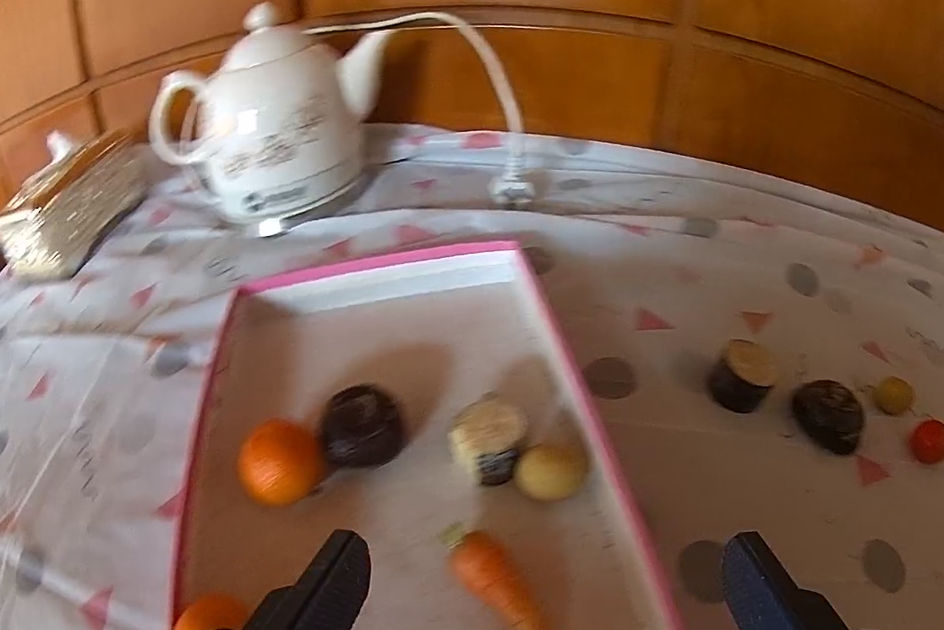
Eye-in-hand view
Q1. How wide does the hand have to open to take the pale yellow fruit seen at 550,471?
A1. 30 millimeters

Q2. Which is nearer to us in this shot, the small yellow ball seen at 893,393 or the pink tray?
A2. The pink tray

Q3. Can you tell me which is farther away, the carrot or the dark round fruit seen at 363,424?
A3. The dark round fruit

